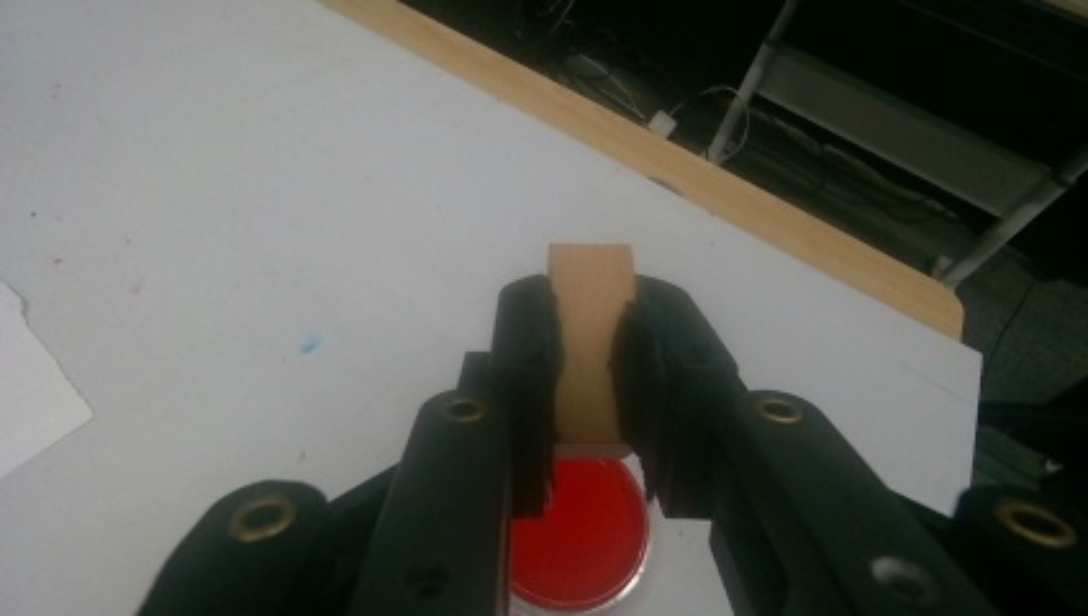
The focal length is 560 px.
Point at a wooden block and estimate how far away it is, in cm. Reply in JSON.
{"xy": [591, 322], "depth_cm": 9.7}
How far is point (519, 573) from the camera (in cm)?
21.7
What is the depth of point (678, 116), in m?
1.749
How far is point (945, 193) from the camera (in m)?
1.608
